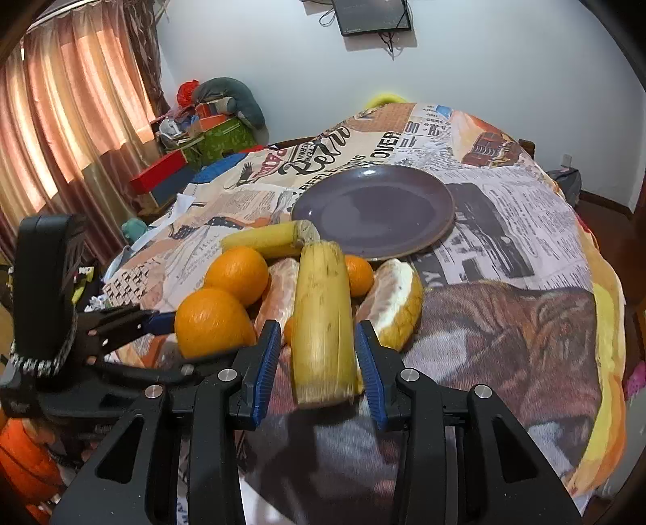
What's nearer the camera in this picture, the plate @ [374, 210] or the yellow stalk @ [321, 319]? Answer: the yellow stalk
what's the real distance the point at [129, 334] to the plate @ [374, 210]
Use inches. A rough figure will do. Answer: 11in
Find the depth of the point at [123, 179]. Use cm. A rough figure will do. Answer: 134cm
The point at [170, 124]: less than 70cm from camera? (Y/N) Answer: N
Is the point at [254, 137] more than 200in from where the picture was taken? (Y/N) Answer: N
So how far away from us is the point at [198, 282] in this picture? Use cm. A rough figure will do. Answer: 26cm
